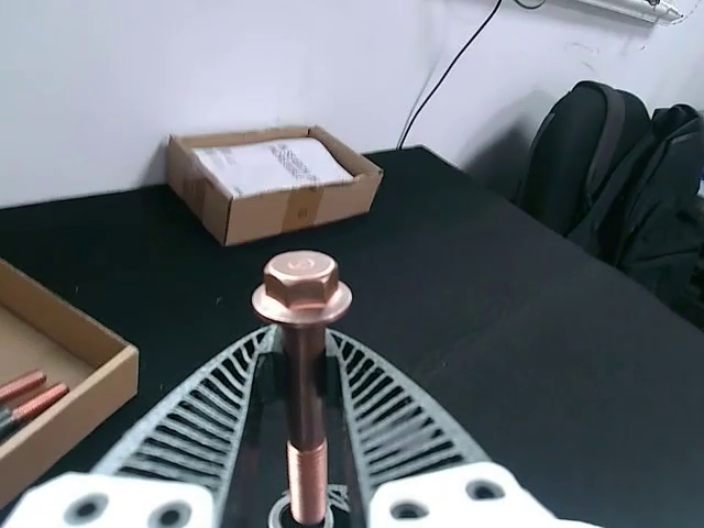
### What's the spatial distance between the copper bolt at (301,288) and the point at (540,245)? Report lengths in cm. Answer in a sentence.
I'd say 61.6 cm.

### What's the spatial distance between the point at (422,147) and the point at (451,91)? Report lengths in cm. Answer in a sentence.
I'd say 10.8 cm.

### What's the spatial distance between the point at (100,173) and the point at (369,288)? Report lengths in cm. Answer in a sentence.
I'd say 31.2 cm.

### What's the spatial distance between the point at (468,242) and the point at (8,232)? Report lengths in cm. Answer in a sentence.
I'd say 49.4 cm.

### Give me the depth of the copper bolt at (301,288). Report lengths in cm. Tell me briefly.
Looks like 11.2 cm.

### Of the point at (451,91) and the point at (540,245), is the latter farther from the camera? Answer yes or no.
no

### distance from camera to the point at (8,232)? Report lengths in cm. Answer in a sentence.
Its depth is about 45.4 cm.

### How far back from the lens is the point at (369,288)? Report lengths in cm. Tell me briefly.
49.7 cm from the camera.

